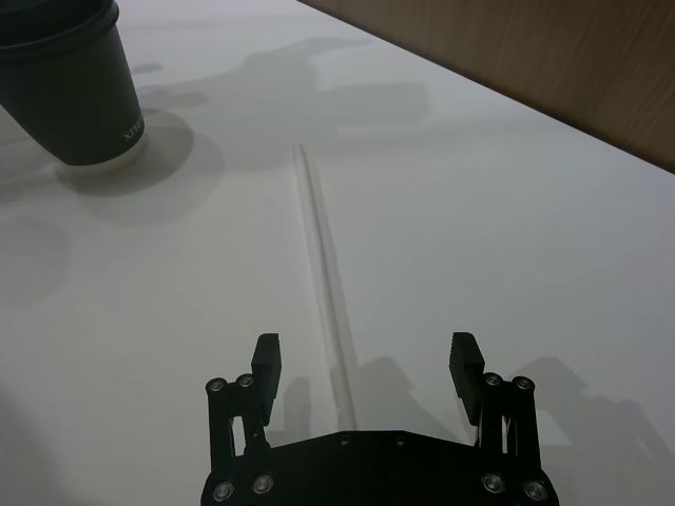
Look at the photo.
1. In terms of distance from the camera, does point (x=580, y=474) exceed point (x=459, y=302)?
No
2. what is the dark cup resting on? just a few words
a white surface
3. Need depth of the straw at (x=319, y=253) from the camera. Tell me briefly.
About 0.247 m from the camera.
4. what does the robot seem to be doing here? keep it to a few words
reaching for a thin white stick
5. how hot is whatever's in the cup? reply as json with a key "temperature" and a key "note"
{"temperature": null, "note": "can't tell from a photo"}
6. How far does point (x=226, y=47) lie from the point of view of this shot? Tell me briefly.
Point (x=226, y=47) sits about 0.382 m away.
